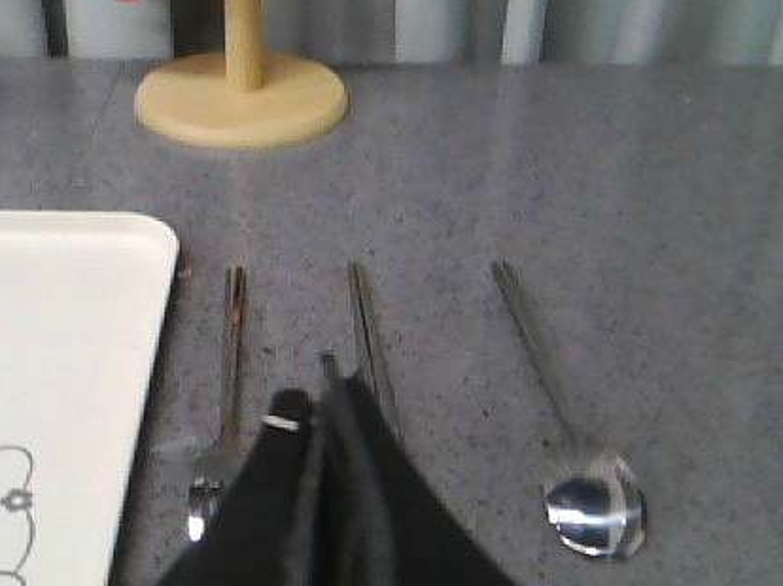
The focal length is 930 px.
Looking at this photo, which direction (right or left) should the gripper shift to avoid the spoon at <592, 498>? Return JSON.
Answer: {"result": "left"}
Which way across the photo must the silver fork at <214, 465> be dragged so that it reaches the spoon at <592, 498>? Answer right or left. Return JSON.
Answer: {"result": "right"}
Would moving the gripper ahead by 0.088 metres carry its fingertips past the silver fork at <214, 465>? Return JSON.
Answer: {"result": false}
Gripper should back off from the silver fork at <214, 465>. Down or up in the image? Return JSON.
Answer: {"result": "up"}
